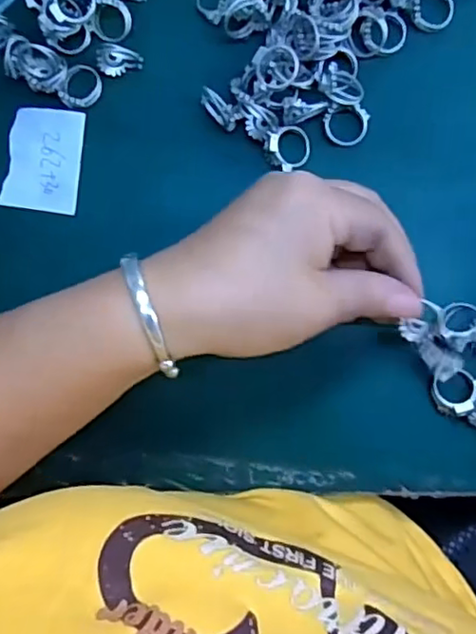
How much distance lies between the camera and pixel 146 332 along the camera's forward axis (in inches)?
8.95

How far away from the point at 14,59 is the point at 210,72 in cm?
9.6

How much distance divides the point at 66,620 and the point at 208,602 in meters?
0.04

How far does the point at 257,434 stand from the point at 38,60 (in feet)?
0.70

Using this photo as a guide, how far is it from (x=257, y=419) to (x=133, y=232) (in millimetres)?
113

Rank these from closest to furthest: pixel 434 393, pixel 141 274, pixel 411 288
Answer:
pixel 141 274 < pixel 411 288 < pixel 434 393

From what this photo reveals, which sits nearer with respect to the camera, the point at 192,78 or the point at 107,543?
the point at 107,543

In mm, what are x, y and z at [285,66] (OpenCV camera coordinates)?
(23, -121, 284)

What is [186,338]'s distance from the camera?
0.23 meters

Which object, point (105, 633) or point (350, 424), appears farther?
point (350, 424)

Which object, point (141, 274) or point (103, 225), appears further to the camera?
point (103, 225)

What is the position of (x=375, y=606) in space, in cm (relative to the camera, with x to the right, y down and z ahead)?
(4.5, 9.5, 20.4)

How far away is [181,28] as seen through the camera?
0.992 feet

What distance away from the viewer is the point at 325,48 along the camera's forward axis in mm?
285

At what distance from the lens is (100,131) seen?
1.006 ft

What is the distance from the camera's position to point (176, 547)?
0.19m

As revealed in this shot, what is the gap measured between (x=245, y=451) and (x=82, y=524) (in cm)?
11.7

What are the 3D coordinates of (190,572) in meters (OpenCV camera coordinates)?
(-0.014, 0.076, 0.186)

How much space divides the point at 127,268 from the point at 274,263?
0.06 metres

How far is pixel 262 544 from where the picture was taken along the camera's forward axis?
0.21 metres

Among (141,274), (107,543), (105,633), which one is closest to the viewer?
(105,633)

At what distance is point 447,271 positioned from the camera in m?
0.32

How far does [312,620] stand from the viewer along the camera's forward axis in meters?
0.19
